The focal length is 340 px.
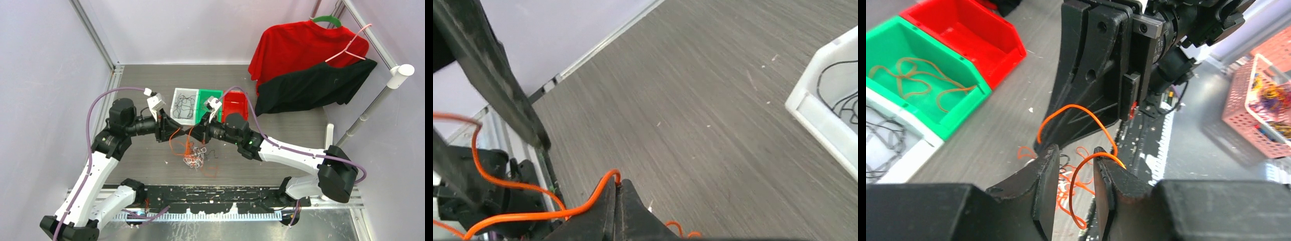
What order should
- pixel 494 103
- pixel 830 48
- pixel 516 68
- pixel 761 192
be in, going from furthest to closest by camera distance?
pixel 516 68, pixel 761 192, pixel 830 48, pixel 494 103

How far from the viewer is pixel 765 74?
16.90 inches

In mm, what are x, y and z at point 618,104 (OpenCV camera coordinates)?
(-42, -24, 514)

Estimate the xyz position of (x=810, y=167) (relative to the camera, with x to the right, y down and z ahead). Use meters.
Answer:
(0.165, 0.047, 0.346)

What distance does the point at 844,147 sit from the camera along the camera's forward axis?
305mm

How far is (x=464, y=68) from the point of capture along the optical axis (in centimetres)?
13.3

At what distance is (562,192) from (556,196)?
0.01 metres

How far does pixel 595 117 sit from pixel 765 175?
10.38 inches

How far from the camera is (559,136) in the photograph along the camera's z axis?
21.02 inches

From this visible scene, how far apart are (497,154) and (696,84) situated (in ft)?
0.90

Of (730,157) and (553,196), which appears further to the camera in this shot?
(553,196)

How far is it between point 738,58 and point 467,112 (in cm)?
52.7

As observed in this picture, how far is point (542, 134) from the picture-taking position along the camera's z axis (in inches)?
4.74

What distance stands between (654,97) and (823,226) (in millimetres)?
266

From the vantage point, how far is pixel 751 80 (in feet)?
1.42

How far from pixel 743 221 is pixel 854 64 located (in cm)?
18.0

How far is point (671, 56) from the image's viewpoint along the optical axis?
20.47 inches

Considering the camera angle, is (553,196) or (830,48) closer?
(830,48)

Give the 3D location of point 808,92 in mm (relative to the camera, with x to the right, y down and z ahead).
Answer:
(155, -26, 335)

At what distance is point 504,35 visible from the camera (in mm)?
604

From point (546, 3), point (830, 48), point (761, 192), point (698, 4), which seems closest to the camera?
point (830, 48)

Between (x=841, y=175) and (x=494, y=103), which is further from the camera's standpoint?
(x=841, y=175)

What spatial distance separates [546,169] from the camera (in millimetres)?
507
